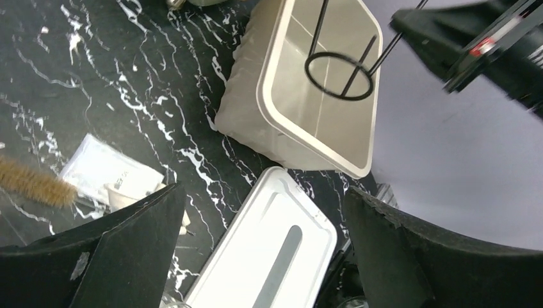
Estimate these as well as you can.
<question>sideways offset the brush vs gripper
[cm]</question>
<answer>left by 21.4 cm</answer>
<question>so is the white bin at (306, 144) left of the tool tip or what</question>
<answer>no</answer>
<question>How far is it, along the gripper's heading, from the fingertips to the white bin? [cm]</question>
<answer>13.0 cm</answer>
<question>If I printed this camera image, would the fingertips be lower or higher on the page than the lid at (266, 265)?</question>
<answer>higher</answer>
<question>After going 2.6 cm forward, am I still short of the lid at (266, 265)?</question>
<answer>yes</answer>
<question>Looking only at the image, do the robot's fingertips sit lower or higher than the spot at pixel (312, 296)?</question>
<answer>higher</answer>
